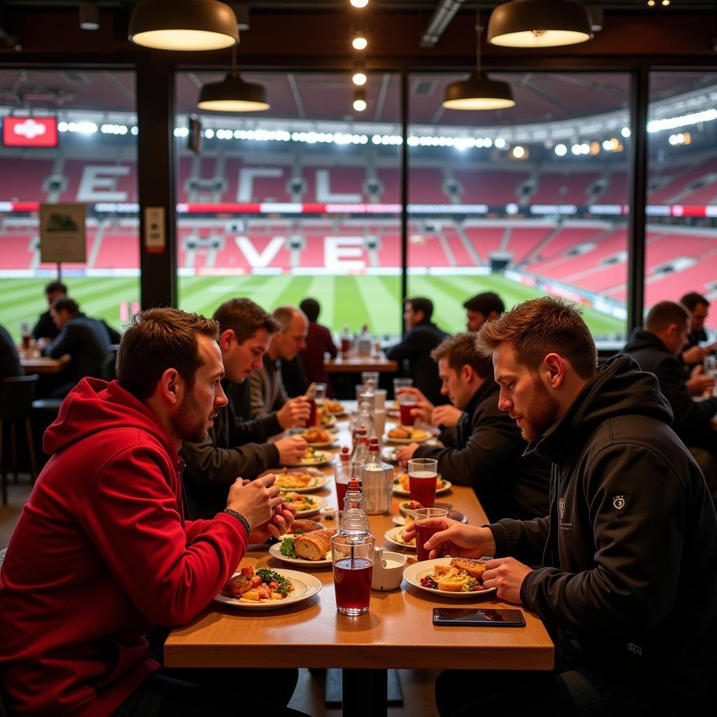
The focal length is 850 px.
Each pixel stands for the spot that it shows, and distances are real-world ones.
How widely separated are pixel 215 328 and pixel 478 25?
5.32 metres

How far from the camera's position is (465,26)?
7426mm

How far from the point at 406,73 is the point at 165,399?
20.3 ft

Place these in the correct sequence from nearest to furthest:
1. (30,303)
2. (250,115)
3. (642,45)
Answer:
(642,45) < (250,115) < (30,303)

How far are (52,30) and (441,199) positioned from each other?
8.87 meters

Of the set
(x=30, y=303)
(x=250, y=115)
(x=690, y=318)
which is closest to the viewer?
(x=690, y=318)

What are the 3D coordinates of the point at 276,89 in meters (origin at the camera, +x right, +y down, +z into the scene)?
(-0.87, -2.84, 9.04)

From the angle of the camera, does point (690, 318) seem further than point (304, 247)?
No

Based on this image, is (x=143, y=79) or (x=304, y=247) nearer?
(x=143, y=79)

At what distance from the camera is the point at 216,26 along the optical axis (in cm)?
339

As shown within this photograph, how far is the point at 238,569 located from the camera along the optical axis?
216 centimetres

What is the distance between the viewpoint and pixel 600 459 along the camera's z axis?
6.09 ft

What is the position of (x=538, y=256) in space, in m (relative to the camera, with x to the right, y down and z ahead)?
(3.38, -1.91, 16.00)

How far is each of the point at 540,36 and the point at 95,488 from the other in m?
3.09

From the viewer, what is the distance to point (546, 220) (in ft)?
53.0

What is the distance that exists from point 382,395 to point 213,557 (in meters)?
2.63

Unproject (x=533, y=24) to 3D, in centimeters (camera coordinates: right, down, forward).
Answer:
(74, -140, 359)

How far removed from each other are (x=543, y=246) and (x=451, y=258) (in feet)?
5.63

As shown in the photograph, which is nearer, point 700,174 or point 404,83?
point 404,83

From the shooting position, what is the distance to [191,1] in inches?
133

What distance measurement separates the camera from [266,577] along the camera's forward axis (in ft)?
6.63

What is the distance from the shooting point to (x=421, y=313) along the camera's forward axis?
23.9 ft

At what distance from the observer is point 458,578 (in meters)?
2.03
